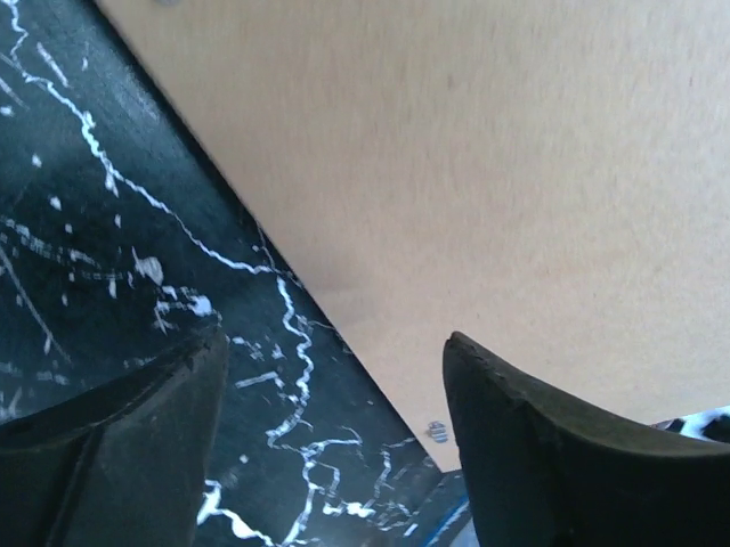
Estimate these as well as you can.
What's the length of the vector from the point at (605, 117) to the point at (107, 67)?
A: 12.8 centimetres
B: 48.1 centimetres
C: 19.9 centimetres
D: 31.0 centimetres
A
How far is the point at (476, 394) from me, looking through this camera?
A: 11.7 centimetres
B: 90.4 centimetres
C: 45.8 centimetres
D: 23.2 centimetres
A
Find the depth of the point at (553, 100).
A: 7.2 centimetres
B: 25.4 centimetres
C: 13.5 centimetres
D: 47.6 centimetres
C
